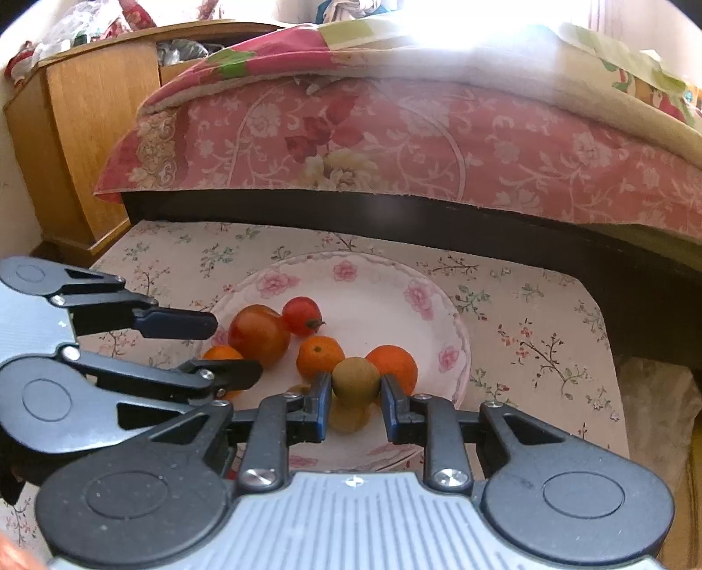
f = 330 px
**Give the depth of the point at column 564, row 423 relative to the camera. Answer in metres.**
Approximately 0.180 m

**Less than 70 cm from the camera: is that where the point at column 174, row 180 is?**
Yes

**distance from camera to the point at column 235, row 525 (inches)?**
Approximately 1.7 in

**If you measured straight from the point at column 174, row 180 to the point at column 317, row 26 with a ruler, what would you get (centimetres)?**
Approximately 25.4 cm

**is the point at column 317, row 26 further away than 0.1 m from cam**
Yes

